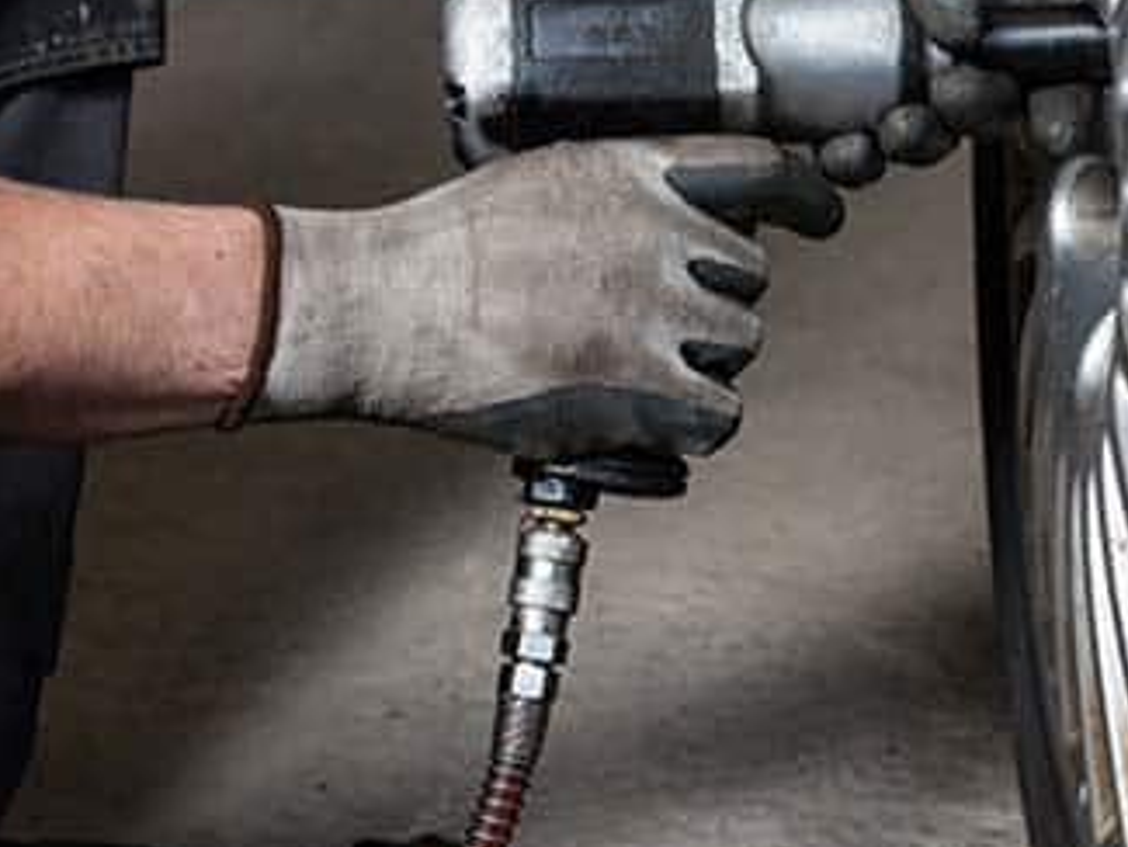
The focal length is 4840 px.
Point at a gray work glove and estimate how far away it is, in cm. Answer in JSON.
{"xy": [543, 296], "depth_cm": 167.7}
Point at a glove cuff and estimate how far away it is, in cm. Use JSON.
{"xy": [265, 324], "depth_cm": 165.1}
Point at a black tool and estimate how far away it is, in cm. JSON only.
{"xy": [709, 50], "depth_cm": 168.5}
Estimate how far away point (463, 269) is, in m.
1.679
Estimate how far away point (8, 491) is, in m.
1.867
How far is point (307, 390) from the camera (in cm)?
166.2
